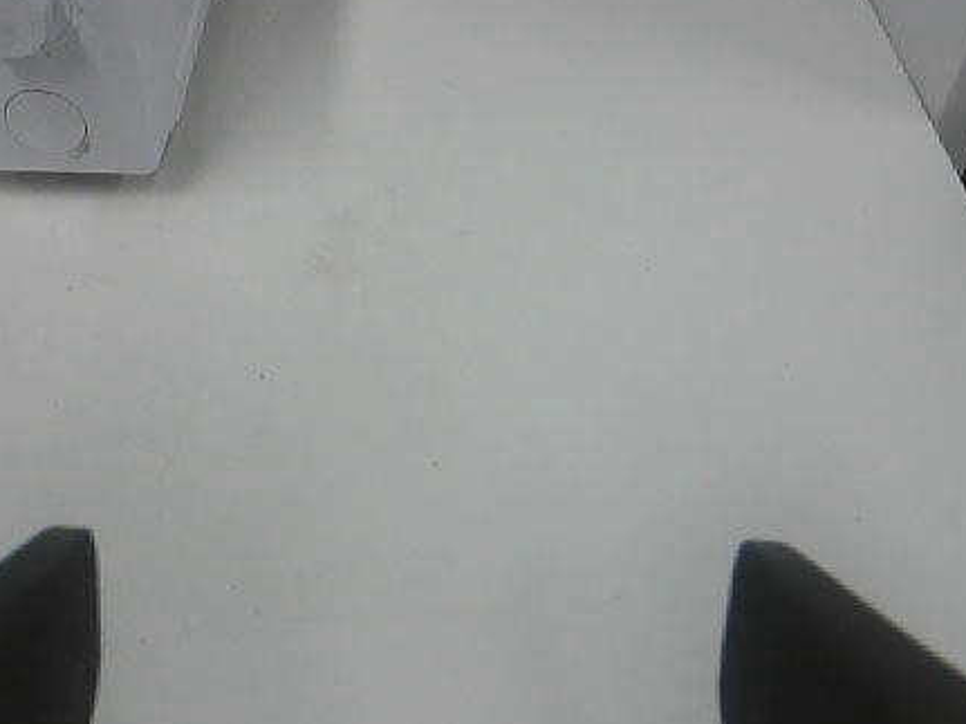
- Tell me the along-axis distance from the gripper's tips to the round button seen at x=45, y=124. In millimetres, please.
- 406 millimetres
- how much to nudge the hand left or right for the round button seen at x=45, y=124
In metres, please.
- left 0.162 metres
